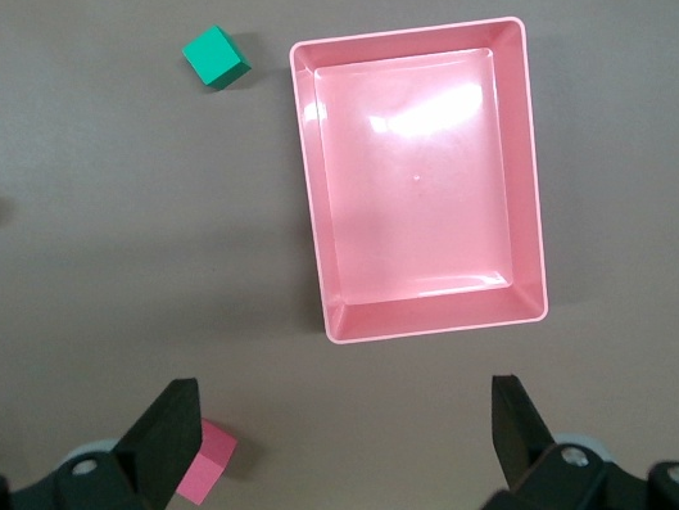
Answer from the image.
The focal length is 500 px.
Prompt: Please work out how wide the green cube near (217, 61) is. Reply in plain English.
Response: Around 5.3 cm across.

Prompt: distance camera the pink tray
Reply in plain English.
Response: Its depth is about 59.8 cm.

